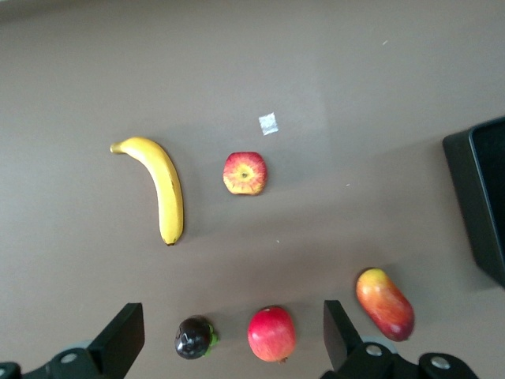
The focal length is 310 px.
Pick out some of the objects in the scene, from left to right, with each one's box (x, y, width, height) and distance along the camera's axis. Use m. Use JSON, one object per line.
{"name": "yellow banana", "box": [110, 137, 74, 109], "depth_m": 0.479}
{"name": "red apple", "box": [223, 152, 44, 43], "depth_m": 0.442}
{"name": "red apple", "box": [248, 306, 48, 56], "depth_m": 0.464}
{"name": "white tape piece", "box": [259, 113, 20, 23], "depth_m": 0.490}
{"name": "red apple", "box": [356, 268, 58, 73], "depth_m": 0.456}
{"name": "black plastic bin", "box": [443, 117, 62, 170], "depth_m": 0.390}

